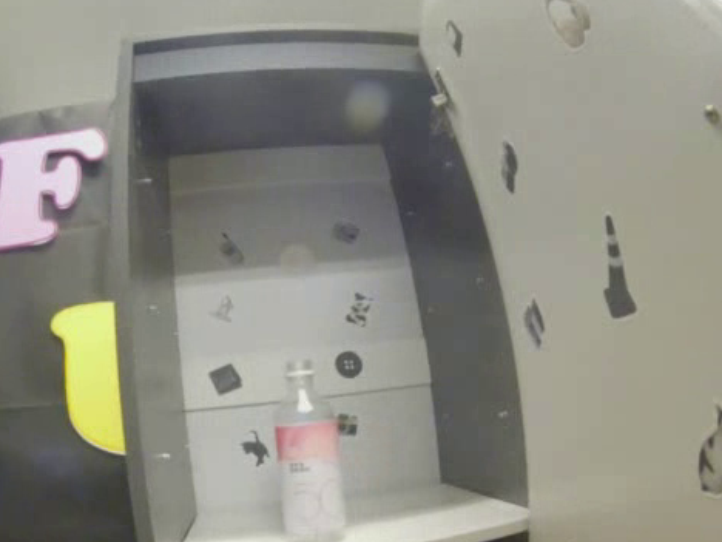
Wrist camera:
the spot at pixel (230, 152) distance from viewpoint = 81.8 centimetres
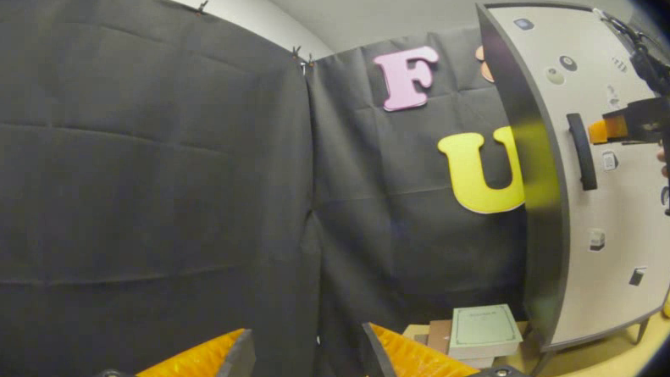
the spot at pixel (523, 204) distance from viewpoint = 74.8 centimetres
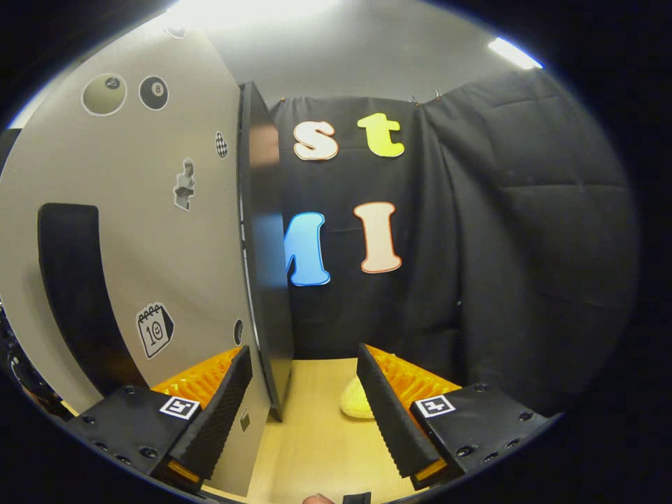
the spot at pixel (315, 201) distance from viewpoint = 84.3 centimetres
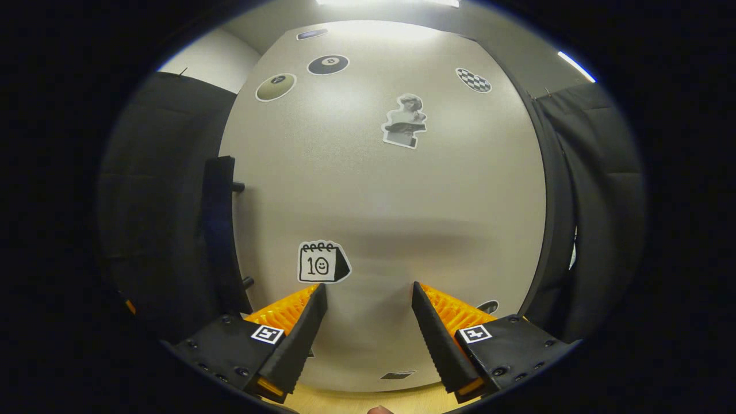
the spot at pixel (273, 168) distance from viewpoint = 13.2 centimetres
